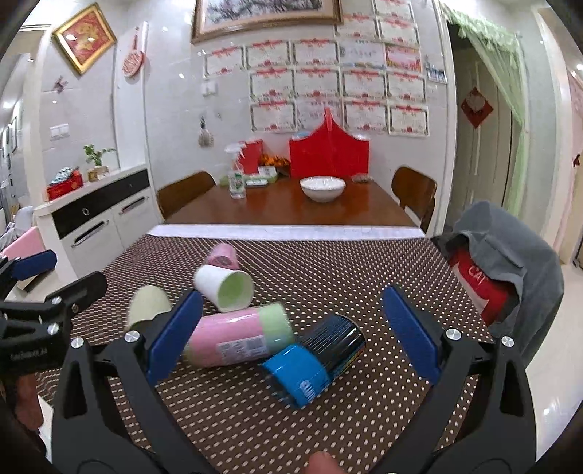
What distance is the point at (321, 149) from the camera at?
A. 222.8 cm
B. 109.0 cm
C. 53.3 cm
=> B
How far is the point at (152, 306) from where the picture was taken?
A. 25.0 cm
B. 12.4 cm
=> A
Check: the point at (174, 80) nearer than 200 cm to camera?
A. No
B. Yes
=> B
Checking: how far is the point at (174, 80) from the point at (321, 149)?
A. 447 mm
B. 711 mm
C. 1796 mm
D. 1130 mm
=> D
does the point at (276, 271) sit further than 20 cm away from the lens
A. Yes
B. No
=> A
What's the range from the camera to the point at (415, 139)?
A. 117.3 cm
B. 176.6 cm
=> A
